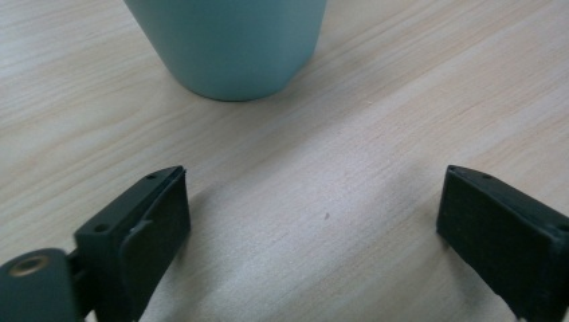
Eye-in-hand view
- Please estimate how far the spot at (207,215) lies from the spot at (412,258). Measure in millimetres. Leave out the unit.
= 74
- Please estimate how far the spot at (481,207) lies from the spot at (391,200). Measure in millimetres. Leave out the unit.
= 38
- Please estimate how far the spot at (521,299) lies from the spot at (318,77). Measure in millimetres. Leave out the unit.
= 107
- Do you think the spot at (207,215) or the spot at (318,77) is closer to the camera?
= spot at (207,215)
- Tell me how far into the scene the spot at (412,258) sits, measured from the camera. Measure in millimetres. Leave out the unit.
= 100
